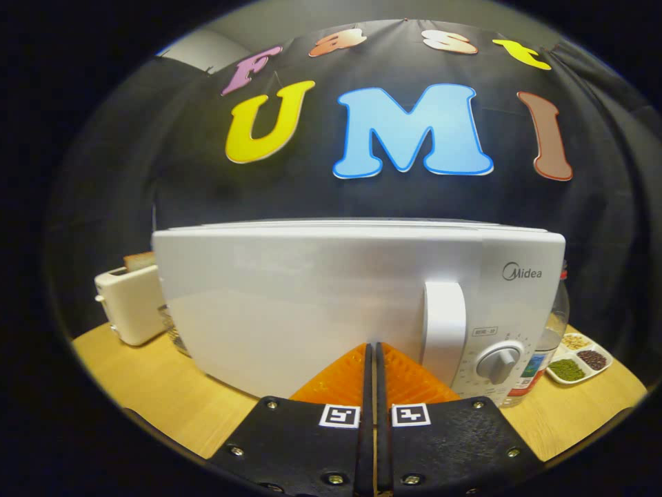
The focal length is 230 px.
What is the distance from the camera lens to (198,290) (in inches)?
7.22

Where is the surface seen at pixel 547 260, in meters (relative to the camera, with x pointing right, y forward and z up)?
(0.128, 0.089, -0.007)

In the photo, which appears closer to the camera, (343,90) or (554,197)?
(554,197)

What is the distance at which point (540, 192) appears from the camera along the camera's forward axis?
320mm

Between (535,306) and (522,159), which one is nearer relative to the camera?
(535,306)

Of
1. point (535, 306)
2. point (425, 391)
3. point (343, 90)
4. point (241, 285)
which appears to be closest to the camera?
point (425, 391)

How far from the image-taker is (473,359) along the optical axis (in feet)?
0.374

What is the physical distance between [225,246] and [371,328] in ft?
0.403

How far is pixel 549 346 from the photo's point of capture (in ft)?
0.361

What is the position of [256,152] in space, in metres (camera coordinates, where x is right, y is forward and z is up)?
(-0.227, 0.569, 0.310)

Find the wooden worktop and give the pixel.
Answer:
(158,393)

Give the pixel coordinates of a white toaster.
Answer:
(130, 304)

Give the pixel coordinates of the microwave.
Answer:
(316,304)

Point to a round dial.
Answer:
(500, 362)

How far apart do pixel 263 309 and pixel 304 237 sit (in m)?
0.073

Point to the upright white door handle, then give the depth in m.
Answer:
(444, 331), 0.097 m

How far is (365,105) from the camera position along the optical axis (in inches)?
17.57

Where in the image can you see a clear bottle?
(547, 345)

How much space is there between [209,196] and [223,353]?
614 mm

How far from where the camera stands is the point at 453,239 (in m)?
0.108

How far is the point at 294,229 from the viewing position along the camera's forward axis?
5.46 inches

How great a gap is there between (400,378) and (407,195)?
42.0 centimetres

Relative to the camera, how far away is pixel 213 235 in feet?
0.529
